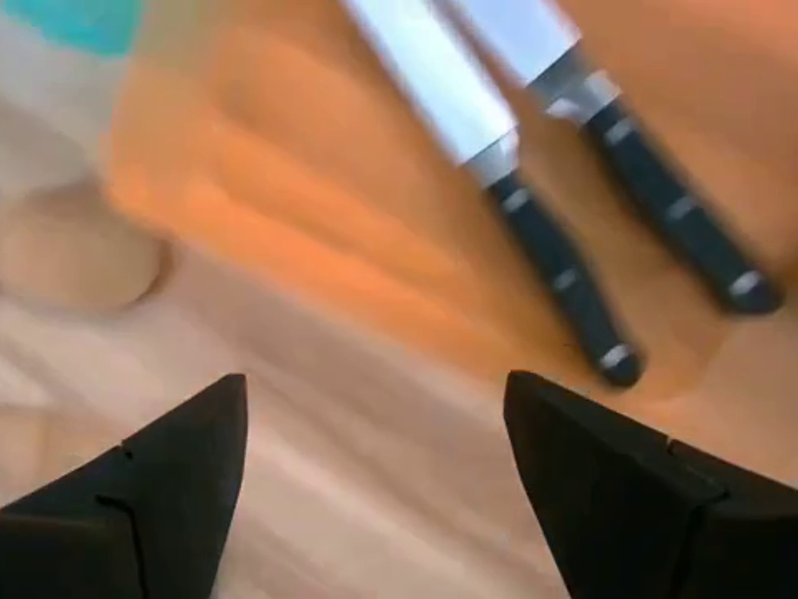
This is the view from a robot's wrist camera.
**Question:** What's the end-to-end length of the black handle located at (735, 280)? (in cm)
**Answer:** Somewhere around 9.8 cm.

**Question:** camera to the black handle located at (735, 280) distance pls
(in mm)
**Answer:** Looks like 198 mm.

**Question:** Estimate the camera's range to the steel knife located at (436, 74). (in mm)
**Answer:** Approximately 216 mm.

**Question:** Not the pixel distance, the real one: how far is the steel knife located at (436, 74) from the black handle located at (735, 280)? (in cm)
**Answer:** It's about 13.8 cm.

